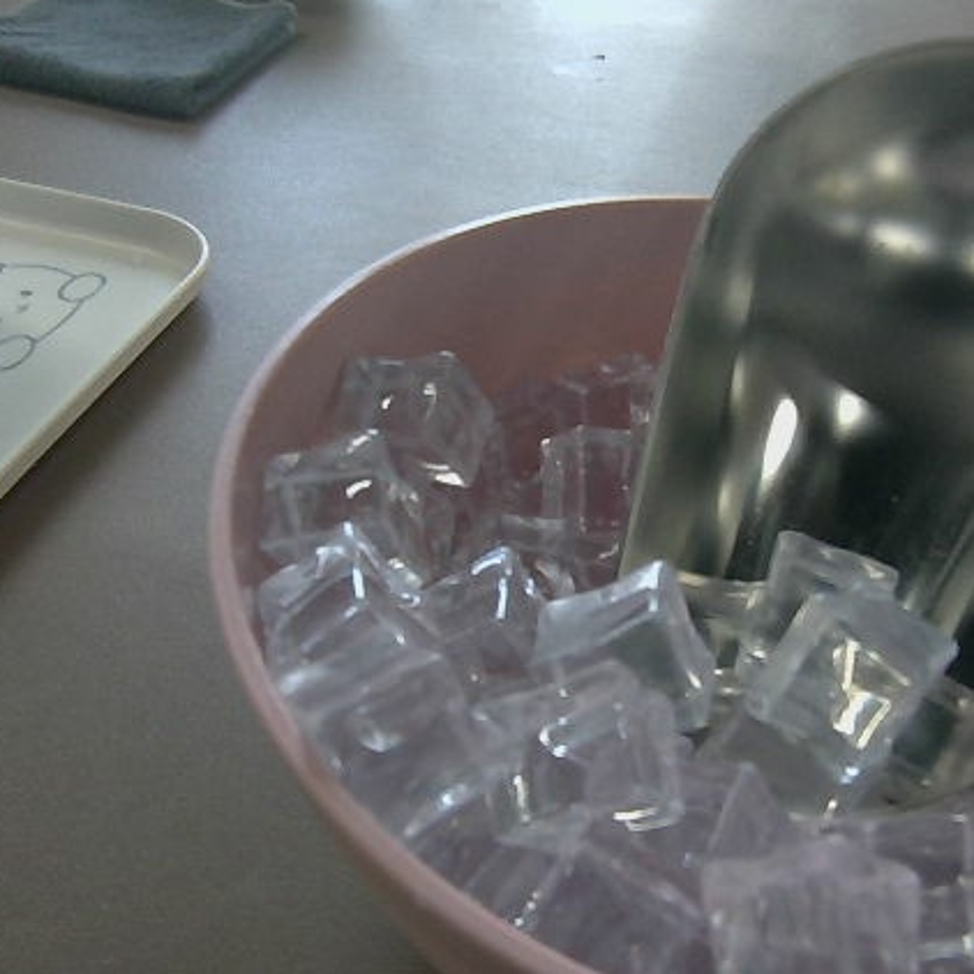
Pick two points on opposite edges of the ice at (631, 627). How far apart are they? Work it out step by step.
True size ≈ 2.9 cm
Edge pixels: (566, 598), (711, 664)
Size in pixels = √((711 − 566)² + (664 − 598)²) = 159 px
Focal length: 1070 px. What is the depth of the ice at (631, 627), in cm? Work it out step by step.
Depth = focal length × true size / size in pixels = 1070 × 2.9 / 159 = 19.5 cm
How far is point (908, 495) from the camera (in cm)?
20.8
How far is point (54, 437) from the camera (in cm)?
30.4
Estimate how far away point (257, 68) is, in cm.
51.8
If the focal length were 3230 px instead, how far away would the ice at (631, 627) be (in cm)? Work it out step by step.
Depth = focal length × true size / size in pixels = 3230 × 2.9 / 159 = 58.9 cm
